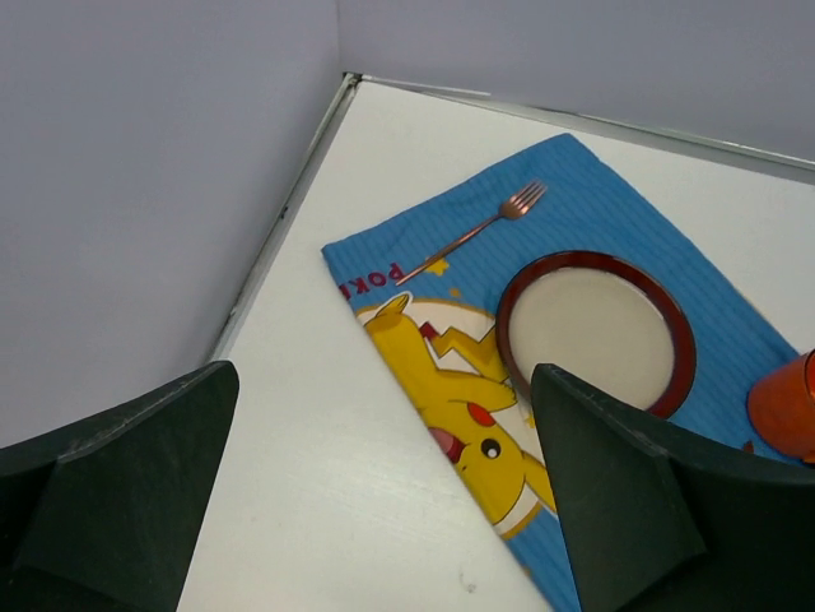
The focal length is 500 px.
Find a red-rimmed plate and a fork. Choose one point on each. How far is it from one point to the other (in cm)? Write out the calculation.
Red-rimmed plate: pixel (592, 330), depth: about 51.4 cm
Fork: pixel (516, 205), depth: about 58.2 cm
Offset across the image: about 15.7 cm
Depth offset = 58.2 - 51.4 = 6.8 cm
Straight-line distance = sqrt(offset across the image^2 + depth offset^2) = sqrt(15.7^2 + 6.8^2) = 17.1 cm
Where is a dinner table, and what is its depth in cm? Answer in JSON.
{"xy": [306, 497], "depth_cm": 44.7}
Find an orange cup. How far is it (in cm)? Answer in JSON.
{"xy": [788, 402], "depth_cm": 42.9}
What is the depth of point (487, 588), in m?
0.416
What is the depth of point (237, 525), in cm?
43.6
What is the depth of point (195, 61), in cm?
39.8
